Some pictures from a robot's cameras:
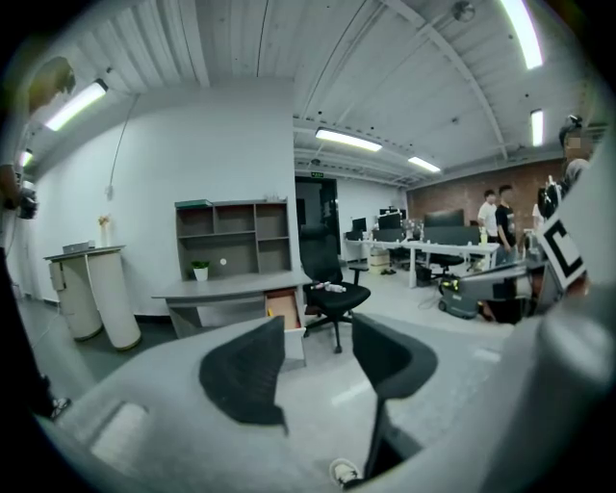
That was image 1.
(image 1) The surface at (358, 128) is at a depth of 2.08 meters.
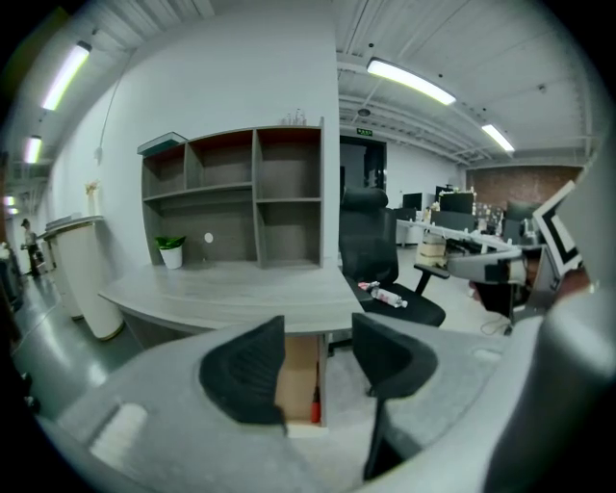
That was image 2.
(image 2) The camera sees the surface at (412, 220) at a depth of 2.40 meters.
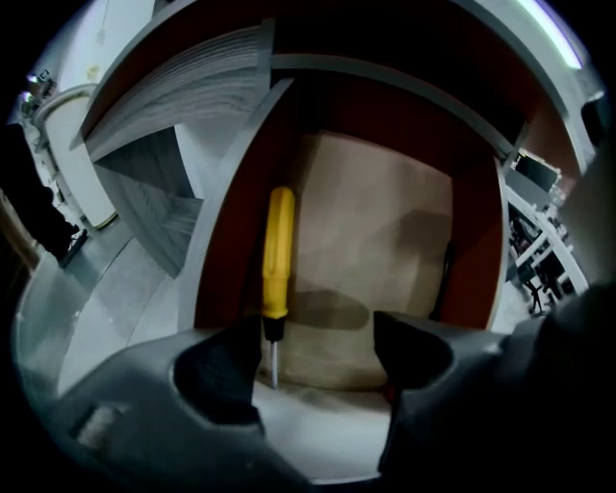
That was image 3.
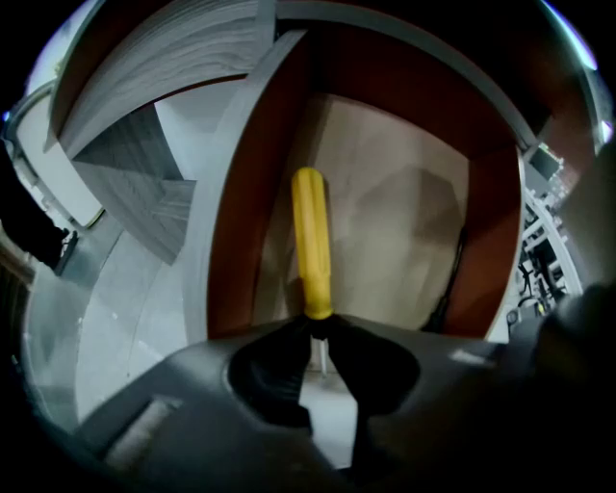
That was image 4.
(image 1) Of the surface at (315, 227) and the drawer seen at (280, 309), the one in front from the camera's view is the drawer seen at (280, 309).
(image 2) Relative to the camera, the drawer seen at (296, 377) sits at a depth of 0.31 meters.
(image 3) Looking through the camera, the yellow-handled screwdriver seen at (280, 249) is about 0.10 meters away.
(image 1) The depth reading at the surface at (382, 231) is 2.66 meters.
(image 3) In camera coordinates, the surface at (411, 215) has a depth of 0.12 meters.
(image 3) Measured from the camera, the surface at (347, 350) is 0.11 meters away.
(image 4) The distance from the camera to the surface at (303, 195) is 0.10 meters.
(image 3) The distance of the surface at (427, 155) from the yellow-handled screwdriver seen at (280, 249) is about 0.17 meters.
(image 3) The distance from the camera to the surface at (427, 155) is 0.11 meters.
